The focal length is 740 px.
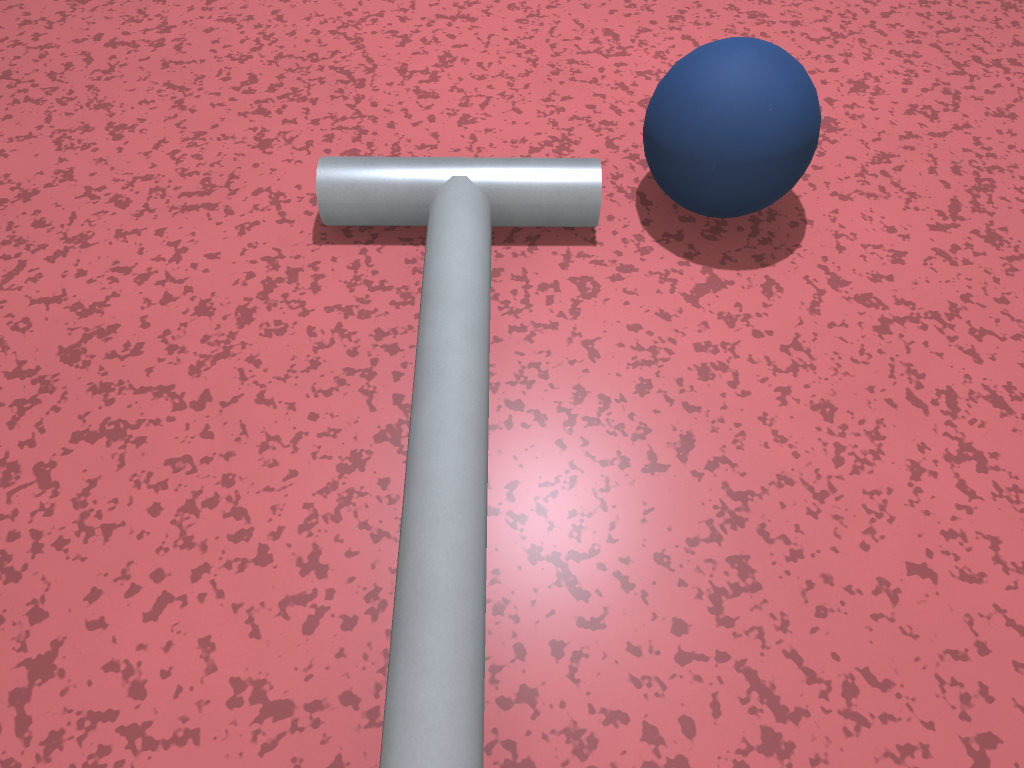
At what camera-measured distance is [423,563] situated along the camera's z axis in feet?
0.641

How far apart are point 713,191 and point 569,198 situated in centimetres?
5.4

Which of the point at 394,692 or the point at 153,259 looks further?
the point at 153,259

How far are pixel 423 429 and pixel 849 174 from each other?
232 millimetres

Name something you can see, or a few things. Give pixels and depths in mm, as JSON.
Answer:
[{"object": "ball", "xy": [731, 127], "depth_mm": 260}]

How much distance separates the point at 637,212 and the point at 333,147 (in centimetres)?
14.0

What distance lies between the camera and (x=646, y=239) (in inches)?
11.92

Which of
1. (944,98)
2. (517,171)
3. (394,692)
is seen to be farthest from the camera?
(944,98)

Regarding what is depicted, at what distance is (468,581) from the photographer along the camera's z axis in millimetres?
195

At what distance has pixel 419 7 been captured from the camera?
406 millimetres

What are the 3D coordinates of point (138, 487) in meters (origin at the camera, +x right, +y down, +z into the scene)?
(-0.119, 0.033, 0.235)

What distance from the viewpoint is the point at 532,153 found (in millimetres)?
334

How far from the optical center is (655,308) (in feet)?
0.922

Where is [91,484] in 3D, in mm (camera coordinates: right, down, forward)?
(-134, 32, 235)

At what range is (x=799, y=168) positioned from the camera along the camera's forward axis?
0.899ft

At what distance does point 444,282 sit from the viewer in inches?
9.97

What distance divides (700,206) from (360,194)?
13.2cm

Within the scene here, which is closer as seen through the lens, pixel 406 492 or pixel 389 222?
pixel 406 492
